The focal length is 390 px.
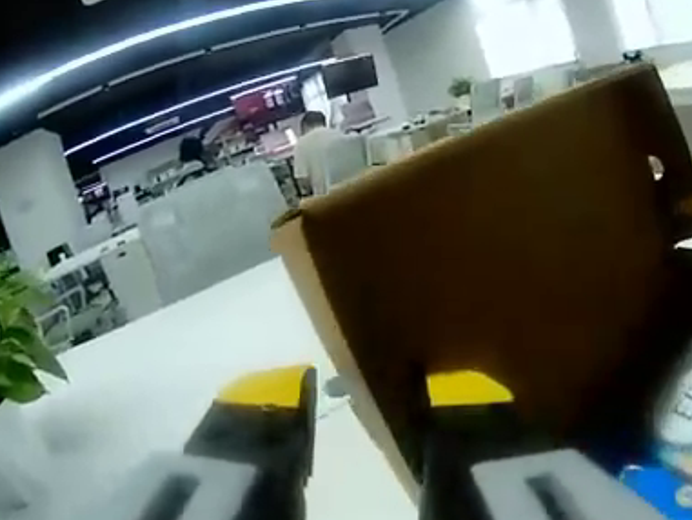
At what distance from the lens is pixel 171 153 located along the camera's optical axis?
16.698ft

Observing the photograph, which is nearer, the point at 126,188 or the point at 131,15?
the point at 131,15

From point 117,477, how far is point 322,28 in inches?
231.40

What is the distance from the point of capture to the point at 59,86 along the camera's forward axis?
10.502 ft

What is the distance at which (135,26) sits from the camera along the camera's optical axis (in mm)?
2624

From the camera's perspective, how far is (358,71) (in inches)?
135.14

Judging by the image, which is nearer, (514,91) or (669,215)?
(669,215)

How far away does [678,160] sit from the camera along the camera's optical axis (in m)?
0.20

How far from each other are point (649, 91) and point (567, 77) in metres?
4.38

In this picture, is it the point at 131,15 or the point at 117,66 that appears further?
the point at 117,66

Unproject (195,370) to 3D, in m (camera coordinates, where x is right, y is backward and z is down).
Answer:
(-0.231, -0.544, 0.176)

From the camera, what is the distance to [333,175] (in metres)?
2.64

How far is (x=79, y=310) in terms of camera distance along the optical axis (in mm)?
2505

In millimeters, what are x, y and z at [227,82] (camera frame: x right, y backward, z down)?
(-1823, -5136, -2622)

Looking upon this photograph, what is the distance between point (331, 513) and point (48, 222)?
18.517ft

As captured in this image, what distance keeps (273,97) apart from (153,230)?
99.60 inches

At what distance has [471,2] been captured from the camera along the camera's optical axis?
4315 millimetres

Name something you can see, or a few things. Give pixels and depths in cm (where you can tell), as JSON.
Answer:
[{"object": "white table", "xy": [184, 340], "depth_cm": 65.5}, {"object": "brown cardboard shoe box", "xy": [529, 240]}, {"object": "blue pack", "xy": [676, 506]}]
